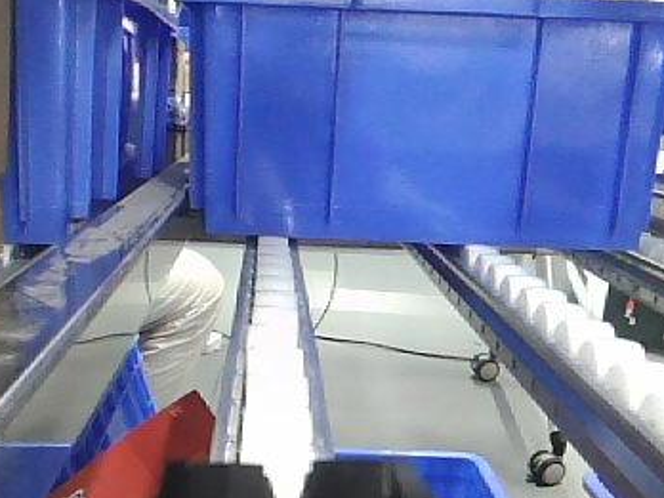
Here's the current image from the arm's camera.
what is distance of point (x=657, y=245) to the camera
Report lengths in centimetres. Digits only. 74.9
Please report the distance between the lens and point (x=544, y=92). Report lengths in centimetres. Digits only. 67.6
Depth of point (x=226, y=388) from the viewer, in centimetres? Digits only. 31.7
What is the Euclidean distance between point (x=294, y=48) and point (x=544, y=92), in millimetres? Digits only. 178
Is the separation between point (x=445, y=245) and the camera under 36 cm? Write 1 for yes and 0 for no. 0
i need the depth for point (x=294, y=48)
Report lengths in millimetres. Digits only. 655
